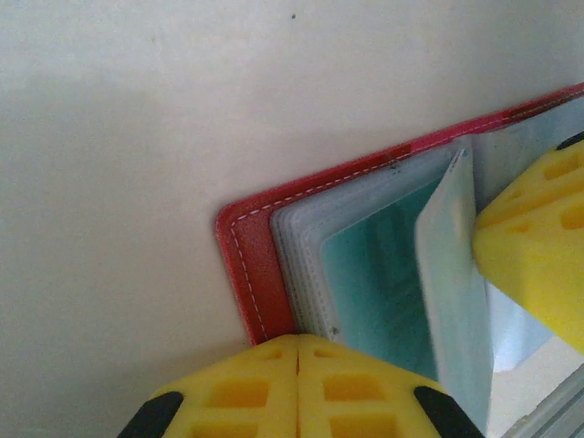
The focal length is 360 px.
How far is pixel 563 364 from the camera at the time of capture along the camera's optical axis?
0.627 feet

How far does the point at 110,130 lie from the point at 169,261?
0.092ft

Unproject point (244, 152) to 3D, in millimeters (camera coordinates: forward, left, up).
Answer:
(79, 11, 14)

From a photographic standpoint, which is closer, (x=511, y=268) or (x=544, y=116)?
(x=511, y=268)

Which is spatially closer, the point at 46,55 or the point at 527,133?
the point at 46,55

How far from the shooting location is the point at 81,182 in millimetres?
65

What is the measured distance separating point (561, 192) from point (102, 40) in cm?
11.2

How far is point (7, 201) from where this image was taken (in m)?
0.060

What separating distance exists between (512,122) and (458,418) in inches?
4.21

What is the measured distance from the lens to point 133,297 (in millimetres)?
73

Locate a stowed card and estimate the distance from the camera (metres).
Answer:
[374,275], 0.090 metres

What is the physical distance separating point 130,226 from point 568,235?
0.309 ft

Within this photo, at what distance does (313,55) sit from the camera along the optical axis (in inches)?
3.25

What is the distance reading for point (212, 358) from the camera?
8.5 centimetres

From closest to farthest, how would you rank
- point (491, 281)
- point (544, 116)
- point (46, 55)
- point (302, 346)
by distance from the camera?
1. point (46, 55)
2. point (302, 346)
3. point (491, 281)
4. point (544, 116)

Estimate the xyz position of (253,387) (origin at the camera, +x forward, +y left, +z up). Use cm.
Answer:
(7.1, 0.8, -3.3)

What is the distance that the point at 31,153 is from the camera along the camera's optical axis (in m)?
0.060

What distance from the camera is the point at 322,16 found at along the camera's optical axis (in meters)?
0.082
